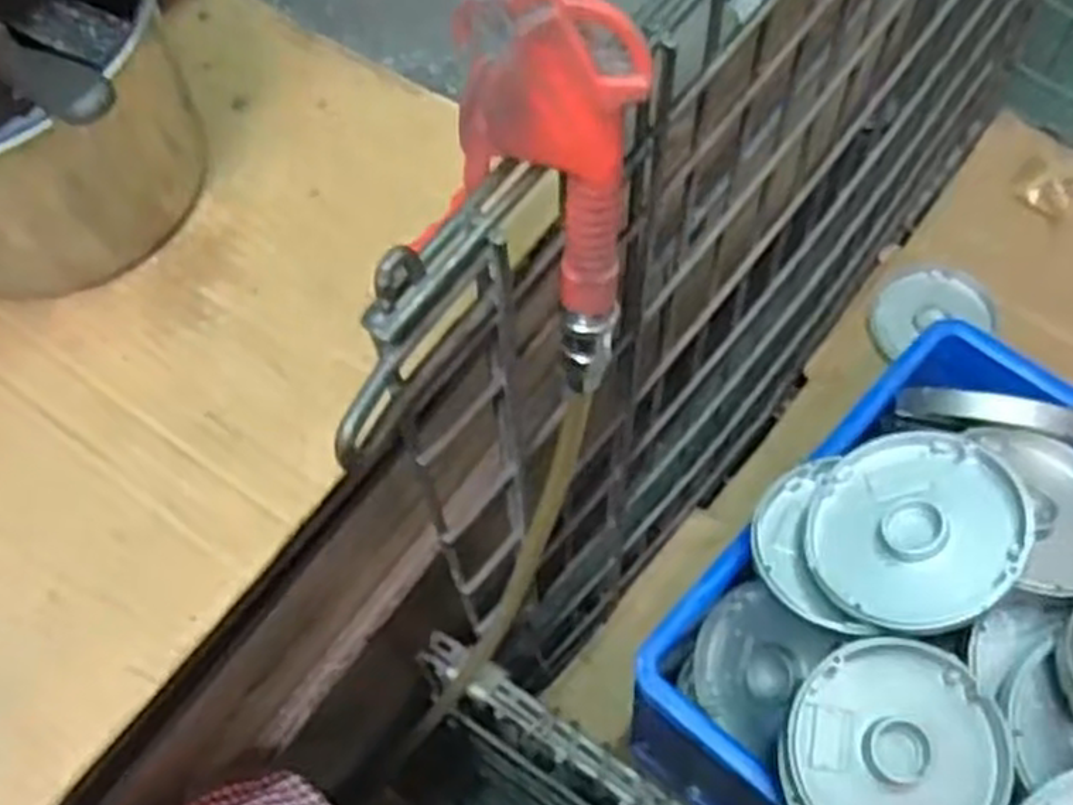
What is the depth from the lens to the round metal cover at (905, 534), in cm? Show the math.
Edges: (801, 536), (1036, 536)
Physical size parallel to the image plane ≈ 15.7 cm
Size in the image = 1036 − 801 = 235 px
Focal length ≈ 1010 px
Depth = focal length × physical size / size in the image = 1010 × 15.7 / 235 = 67.5 cm
